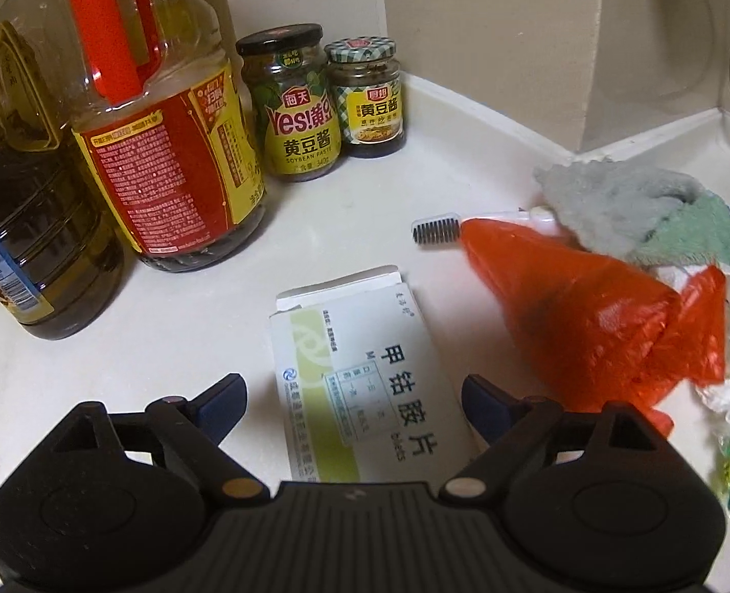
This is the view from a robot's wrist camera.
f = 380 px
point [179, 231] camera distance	216 mm
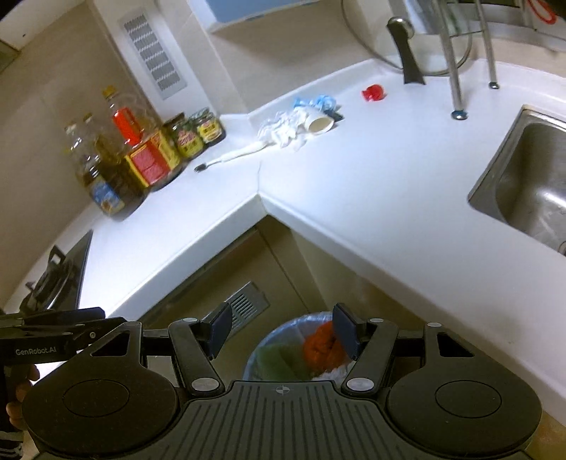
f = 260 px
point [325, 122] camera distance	438 mm
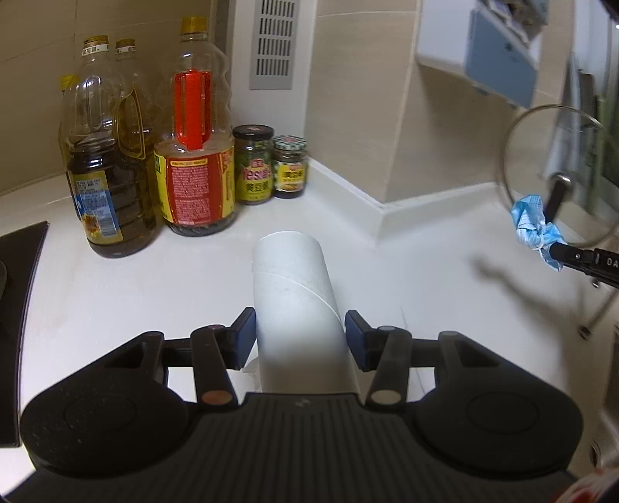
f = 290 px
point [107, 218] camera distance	298 mm
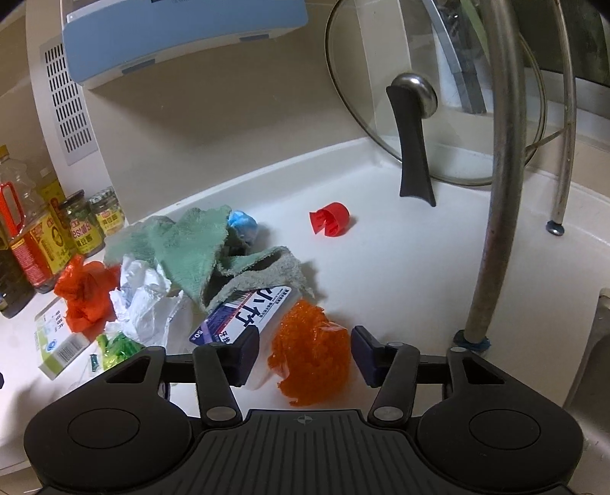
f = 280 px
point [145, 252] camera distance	255 mm
